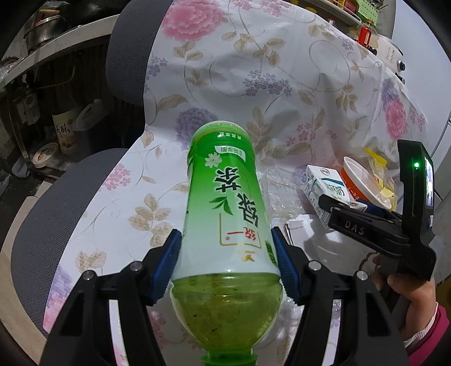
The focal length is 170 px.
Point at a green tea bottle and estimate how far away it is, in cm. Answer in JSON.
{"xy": [225, 220], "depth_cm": 9.0}
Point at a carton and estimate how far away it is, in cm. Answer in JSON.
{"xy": [324, 186], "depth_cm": 21.3}
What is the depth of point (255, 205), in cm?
10.4
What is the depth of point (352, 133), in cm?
27.0
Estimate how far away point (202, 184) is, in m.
0.113
